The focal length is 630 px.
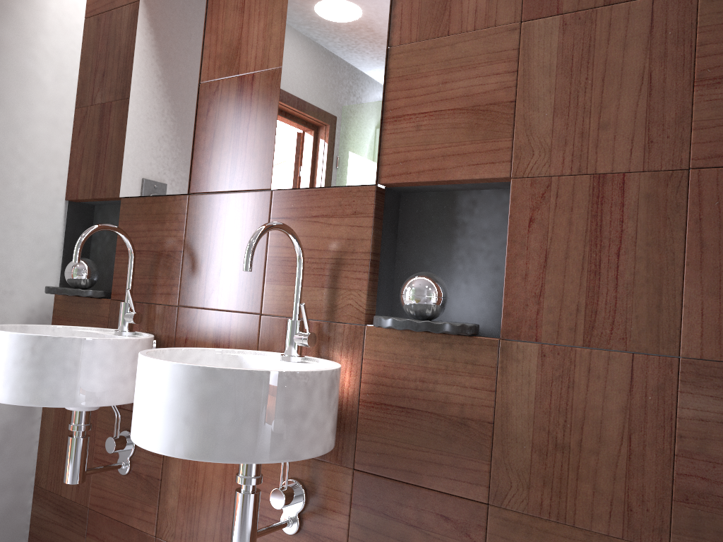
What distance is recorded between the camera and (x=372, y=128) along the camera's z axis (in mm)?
1431

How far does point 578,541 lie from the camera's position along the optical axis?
1.10 metres

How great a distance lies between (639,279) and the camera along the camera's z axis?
3.57ft

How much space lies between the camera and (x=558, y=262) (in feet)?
3.84

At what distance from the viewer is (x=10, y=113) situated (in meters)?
1.97

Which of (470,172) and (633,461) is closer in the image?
(633,461)

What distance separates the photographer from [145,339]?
1.64 m

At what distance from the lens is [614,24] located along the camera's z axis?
1152mm

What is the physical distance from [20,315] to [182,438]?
3.97 feet

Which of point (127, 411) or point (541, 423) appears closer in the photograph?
point (541, 423)

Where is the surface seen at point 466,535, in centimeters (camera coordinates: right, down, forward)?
(20, 52, 122)

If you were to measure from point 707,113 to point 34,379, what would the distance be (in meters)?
1.49

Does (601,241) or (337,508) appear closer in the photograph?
(601,241)

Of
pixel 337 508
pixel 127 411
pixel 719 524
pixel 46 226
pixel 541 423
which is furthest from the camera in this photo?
pixel 46 226

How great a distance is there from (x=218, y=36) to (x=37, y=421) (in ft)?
4.52

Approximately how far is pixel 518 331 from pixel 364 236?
1.37 feet

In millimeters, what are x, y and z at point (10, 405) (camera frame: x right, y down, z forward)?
(-1122, 430, 2003)

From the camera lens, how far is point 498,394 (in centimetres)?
121

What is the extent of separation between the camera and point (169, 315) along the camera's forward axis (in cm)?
177

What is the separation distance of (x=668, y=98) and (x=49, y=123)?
1.86 meters

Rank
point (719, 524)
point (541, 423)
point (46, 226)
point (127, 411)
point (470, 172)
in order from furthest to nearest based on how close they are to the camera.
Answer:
1. point (46, 226)
2. point (127, 411)
3. point (470, 172)
4. point (541, 423)
5. point (719, 524)

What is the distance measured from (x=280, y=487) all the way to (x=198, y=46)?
4.04 ft

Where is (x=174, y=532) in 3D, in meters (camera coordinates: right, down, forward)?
(-0.50, 0.70, 1.68)
